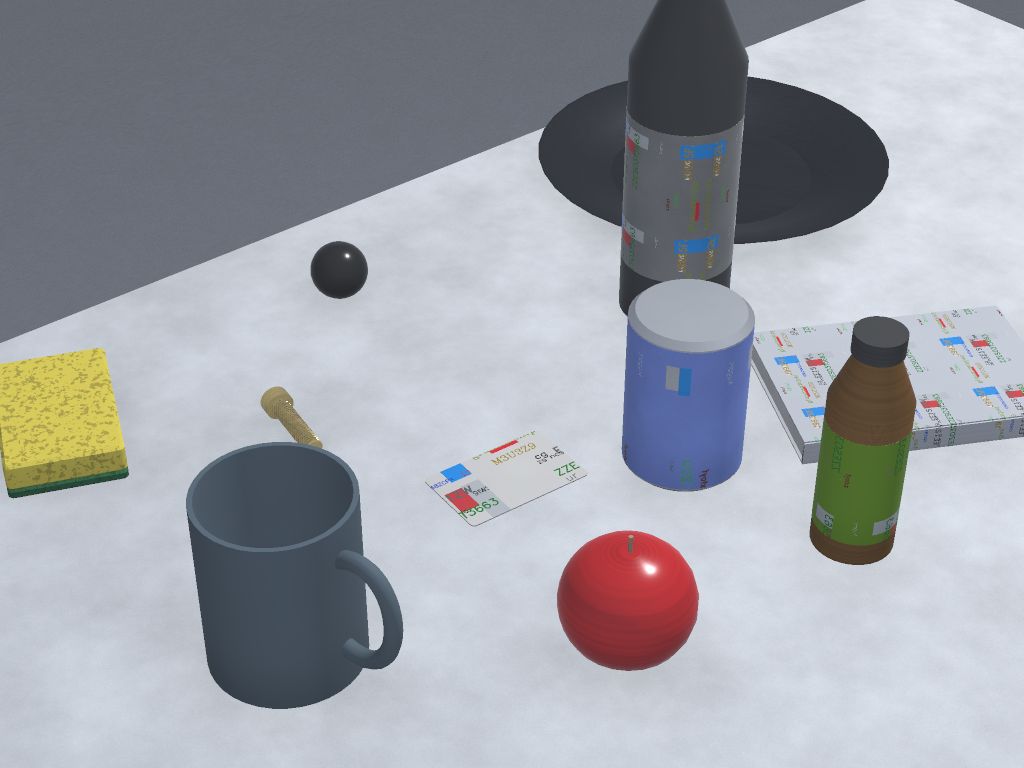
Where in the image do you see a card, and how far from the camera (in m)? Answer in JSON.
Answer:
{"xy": [505, 478], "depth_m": 1.112}

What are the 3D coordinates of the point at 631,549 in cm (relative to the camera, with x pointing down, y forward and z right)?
(8.6, 95.3, 6.2)

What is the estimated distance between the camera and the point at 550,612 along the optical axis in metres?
1.018

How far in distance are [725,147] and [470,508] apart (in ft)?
0.940

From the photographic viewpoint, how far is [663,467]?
3.578ft

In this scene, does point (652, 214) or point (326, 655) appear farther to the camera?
point (652, 214)

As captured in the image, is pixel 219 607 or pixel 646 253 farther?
pixel 646 253

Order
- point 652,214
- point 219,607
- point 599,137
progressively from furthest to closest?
point 599,137 → point 652,214 → point 219,607

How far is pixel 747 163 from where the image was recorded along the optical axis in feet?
4.655

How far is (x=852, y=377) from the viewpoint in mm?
991

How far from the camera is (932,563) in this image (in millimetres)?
1051

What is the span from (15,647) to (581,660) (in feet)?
1.011

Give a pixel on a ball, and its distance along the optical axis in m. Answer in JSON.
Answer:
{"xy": [339, 270], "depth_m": 1.246}

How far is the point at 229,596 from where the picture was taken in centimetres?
91.9

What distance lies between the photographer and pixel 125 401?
46.33 inches

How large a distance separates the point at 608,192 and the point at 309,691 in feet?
1.802

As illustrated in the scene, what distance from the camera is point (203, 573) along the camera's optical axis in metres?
0.926

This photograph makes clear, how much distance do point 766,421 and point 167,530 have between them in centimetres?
37.9

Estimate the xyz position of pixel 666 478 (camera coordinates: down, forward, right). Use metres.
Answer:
(0.057, 1.095, 0.092)
